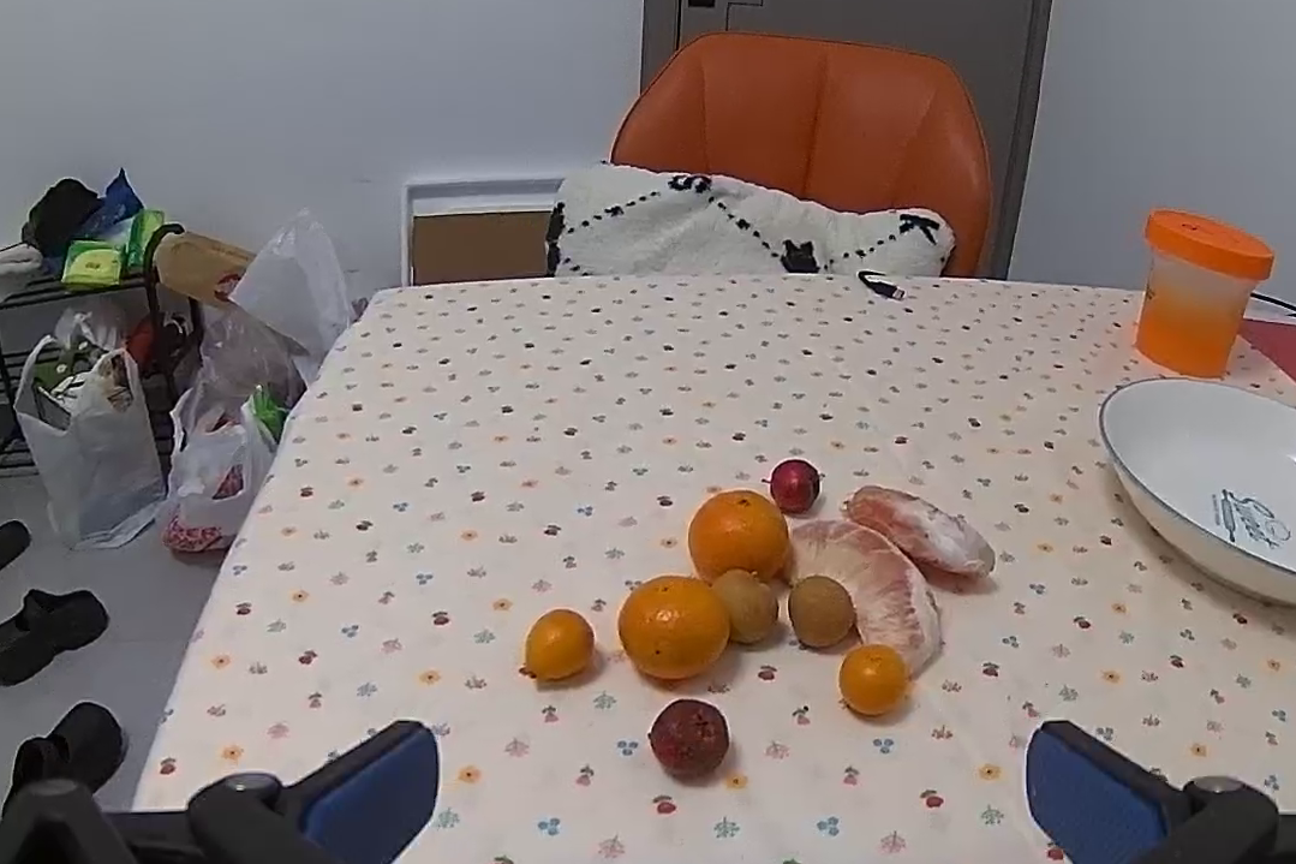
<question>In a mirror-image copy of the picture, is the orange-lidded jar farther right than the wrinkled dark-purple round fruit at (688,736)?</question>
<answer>No</answer>
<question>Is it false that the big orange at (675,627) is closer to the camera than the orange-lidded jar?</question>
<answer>No</answer>
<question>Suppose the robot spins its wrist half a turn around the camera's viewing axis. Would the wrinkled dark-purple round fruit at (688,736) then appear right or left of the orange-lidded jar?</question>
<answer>Right</answer>
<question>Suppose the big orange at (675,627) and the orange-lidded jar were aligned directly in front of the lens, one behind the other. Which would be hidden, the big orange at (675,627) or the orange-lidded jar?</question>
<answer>The orange-lidded jar</answer>
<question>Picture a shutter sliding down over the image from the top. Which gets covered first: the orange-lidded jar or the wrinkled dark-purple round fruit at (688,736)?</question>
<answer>The orange-lidded jar</answer>
